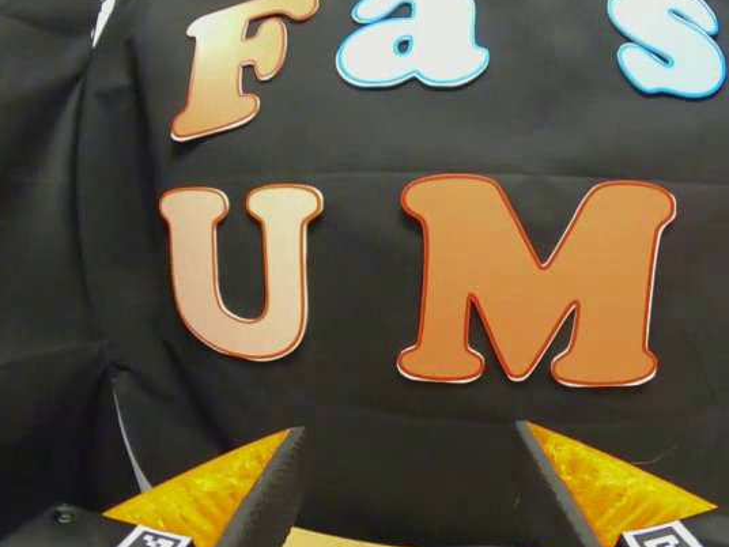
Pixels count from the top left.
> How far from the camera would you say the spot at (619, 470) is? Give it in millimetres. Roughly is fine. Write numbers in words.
one hundred two millimetres
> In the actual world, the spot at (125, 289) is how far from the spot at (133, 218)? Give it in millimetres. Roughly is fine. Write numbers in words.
one hundred sixty-six millimetres
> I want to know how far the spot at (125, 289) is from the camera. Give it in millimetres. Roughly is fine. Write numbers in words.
eight hundred fourteen millimetres
